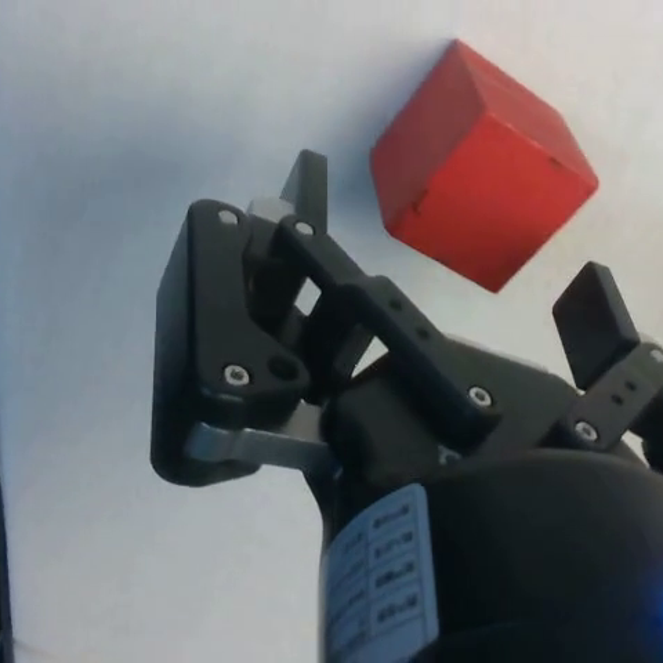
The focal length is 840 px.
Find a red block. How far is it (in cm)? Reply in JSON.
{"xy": [479, 171], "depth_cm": 25.4}
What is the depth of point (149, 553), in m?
0.451
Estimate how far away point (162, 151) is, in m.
0.298
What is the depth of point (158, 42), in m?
0.272
